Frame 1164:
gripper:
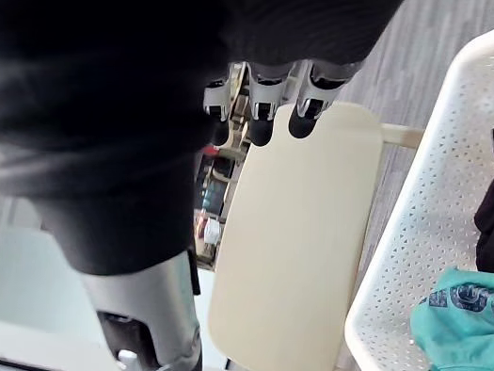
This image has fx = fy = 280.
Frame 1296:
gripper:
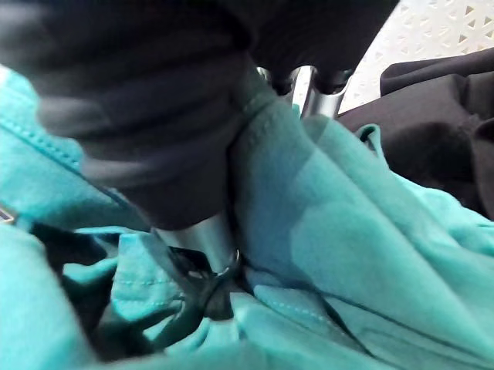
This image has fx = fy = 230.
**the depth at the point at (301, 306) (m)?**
0.070 m.

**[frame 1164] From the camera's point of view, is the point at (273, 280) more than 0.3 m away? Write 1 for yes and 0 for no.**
1

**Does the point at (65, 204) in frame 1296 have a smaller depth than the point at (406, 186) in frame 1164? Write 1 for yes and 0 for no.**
1

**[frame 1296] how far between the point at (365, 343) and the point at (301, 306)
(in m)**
0.020 m.

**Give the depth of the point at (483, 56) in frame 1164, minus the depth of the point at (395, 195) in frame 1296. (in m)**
0.211 m.

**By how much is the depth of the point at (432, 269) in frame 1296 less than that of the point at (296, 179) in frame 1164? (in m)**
0.377 m.

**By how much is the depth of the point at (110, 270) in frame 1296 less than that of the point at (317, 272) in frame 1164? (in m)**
0.328 m.

